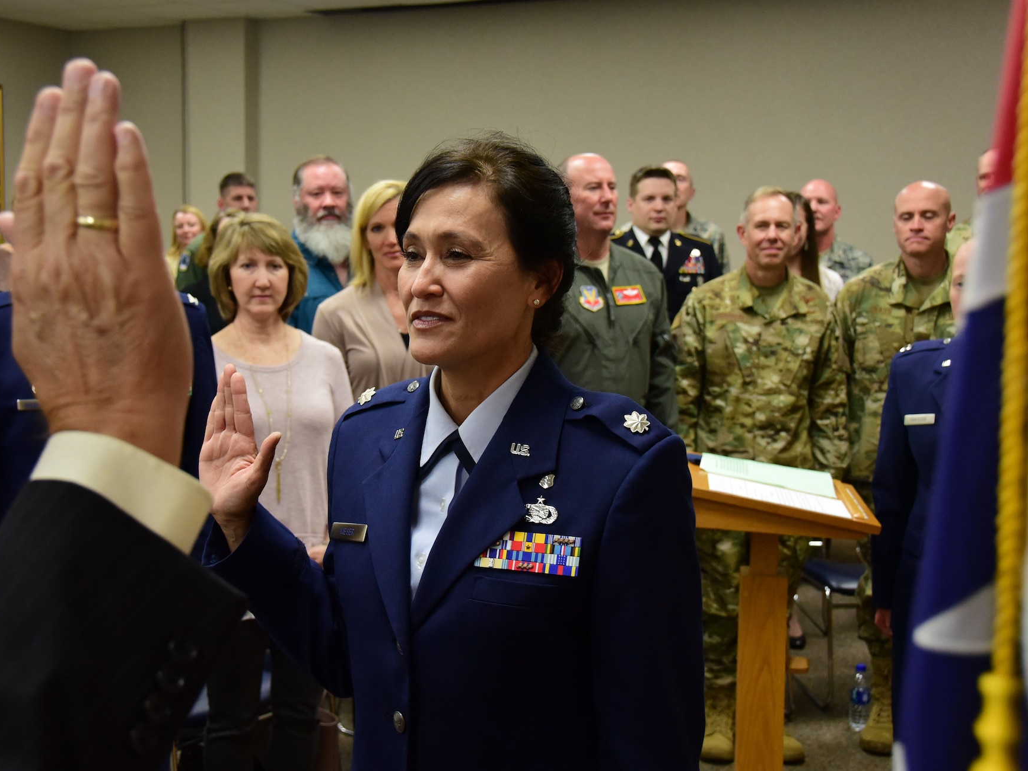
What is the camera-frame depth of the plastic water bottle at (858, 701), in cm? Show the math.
Edge pixels: (862, 662), (858, 731)
Real size across the line of sight ≈ 27.0 cm
Apparent size = sqrt((862 - 858)^2 + (731 - 662)^2) = 69 px
Focal length ≈ 1010 px
Distance = focal length * real size / apparent size = 1010 * 27.0 / 69 = 395.2 cm
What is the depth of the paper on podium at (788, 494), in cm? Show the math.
Edge pixels: (708, 481), (847, 509)
Real size across the line of sight ≈ 36.8 cm
Apparent size = sqrt((847 - 708)^2 + (509 - 481)^2) = 142 px
Distance = focal length * real size / apparent size = 1010 * 36.8 / 142 = 261.7 cm
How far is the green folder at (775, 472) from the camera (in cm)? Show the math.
Edge pixels: (700, 459), (834, 486)
Real size across the line of sight ≈ 38.9 cm
Apparent size = sqrt((834 - 700)^2 + (486 - 459)^2) = 137 px
Distance = focal length * real size / apparent size = 1010 * 38.9 / 137 = 286.8 cm
